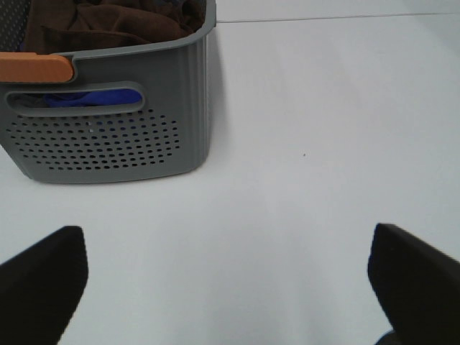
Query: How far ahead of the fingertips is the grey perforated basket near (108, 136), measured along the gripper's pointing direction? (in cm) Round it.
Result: 25 cm.
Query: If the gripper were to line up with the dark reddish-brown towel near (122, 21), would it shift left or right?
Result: Left.
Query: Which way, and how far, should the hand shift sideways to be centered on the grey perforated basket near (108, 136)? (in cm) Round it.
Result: 12 cm left.
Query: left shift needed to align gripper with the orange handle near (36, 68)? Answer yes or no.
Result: Yes.
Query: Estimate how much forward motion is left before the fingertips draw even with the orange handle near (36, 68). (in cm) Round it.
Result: 20 cm.
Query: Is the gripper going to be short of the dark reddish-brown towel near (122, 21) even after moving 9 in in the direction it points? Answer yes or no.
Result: Yes.
